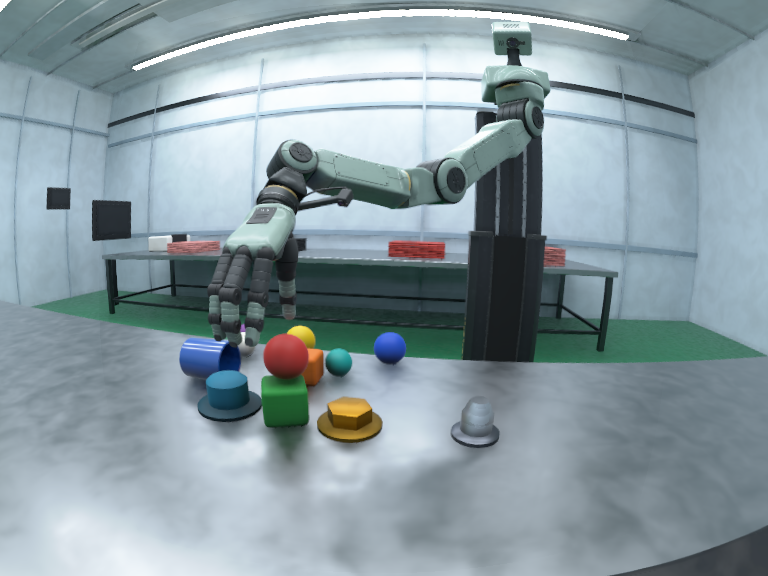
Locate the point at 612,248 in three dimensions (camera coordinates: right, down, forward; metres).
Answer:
(3.339, -0.577, 4.564)

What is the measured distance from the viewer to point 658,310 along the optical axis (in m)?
4.596

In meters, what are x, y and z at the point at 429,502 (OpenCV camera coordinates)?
(0.048, 0.227, 0.336)

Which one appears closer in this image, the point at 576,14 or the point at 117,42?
the point at 576,14

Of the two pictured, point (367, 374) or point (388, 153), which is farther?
point (388, 153)

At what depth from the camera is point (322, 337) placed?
377.2 cm

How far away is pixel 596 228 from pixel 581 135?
4.529ft

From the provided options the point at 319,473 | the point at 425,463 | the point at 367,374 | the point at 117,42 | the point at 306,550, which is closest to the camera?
the point at 306,550

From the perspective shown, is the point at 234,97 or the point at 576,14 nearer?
the point at 576,14

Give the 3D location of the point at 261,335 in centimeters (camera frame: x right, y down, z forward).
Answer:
(-131.9, 51.1, 373.7)

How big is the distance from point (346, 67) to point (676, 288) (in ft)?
20.381

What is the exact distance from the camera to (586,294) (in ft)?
15.616

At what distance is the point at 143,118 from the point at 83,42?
2.275m

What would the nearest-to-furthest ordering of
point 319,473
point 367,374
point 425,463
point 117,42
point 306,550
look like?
point 306,550, point 319,473, point 425,463, point 367,374, point 117,42

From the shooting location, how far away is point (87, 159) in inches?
202.79

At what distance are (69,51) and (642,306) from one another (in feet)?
32.726

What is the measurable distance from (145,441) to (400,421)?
371 millimetres

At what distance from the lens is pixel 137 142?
545.4 cm

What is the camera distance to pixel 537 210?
1.099 meters

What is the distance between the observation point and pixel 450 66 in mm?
4541

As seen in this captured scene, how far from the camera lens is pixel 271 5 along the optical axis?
3616mm

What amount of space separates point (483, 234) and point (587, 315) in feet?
15.066

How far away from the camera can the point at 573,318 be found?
15.735ft
